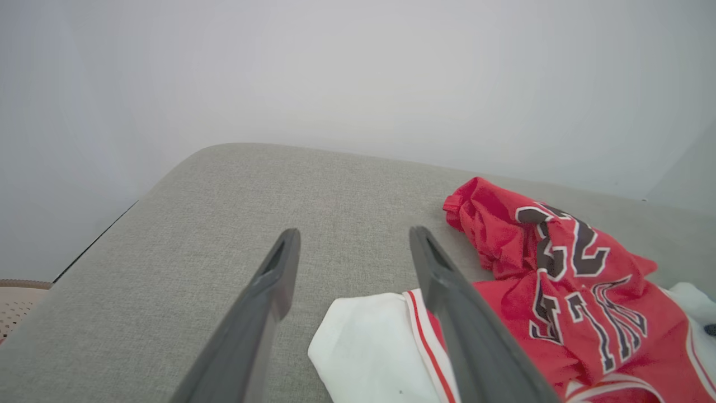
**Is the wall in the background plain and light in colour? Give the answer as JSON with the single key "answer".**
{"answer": "yes"}

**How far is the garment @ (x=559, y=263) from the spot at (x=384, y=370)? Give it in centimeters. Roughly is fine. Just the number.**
16

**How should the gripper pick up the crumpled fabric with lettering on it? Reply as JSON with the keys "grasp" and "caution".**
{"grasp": "Pinch a raised fold of the fabric between the fingers and lift slowly.", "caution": "The cloth is soft and may be tangled with the fabric beside it, so check that only one piece comes up."}

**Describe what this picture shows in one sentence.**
Two dark gripper fingers reach over a grey surface where crumpled red and white fabric with black lettering lies on the right, with a plain pale wall behind.

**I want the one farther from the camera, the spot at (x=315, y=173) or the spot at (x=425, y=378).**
spot at (x=315, y=173)

